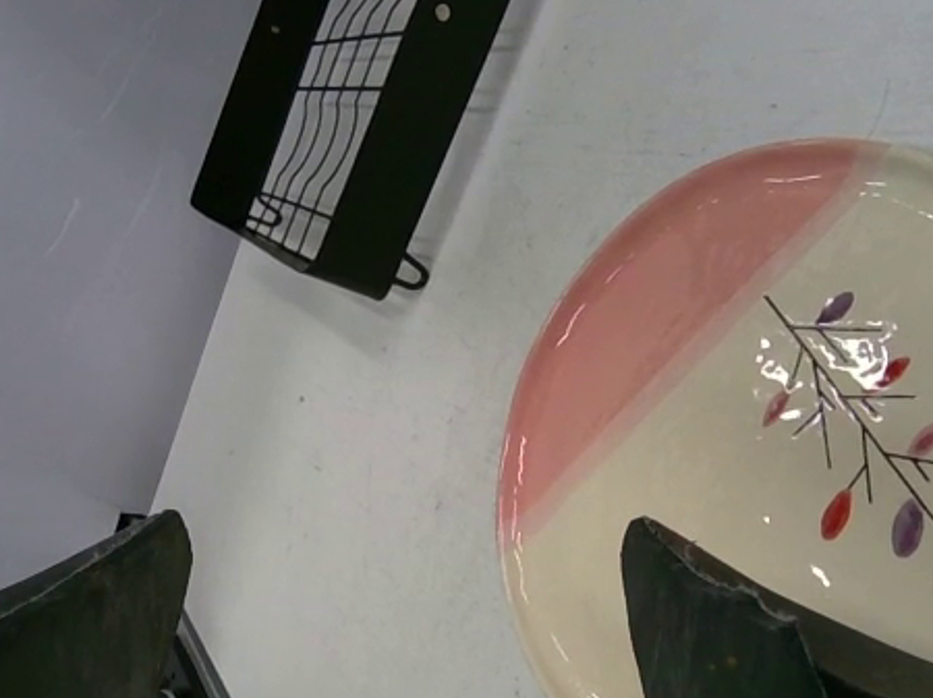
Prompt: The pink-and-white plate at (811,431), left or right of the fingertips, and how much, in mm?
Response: Right: 116 millimeters.

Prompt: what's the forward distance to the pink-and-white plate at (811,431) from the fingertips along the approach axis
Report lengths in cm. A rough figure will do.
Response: 7 centimeters.

